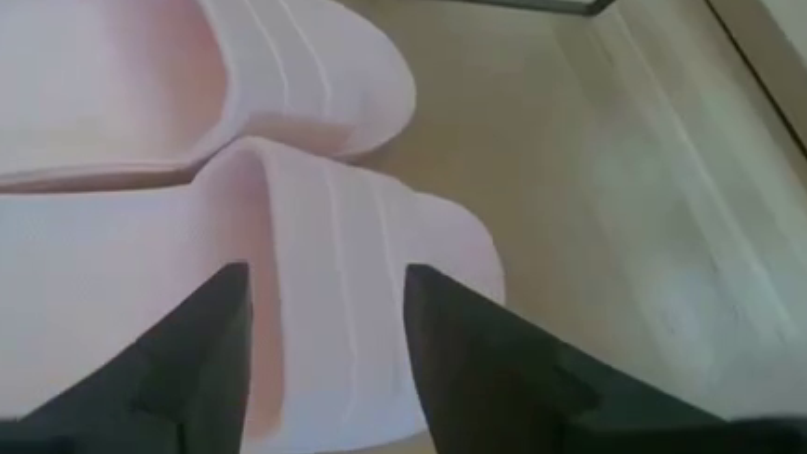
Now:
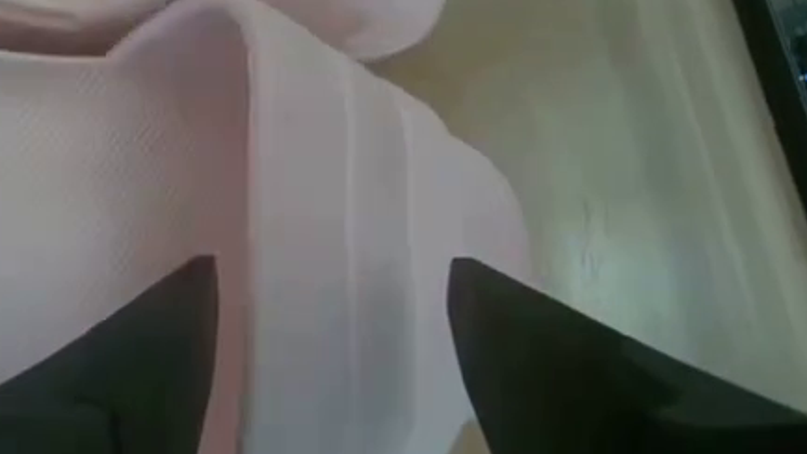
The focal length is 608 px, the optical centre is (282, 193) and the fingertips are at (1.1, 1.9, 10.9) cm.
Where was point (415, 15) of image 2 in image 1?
[394, 116]
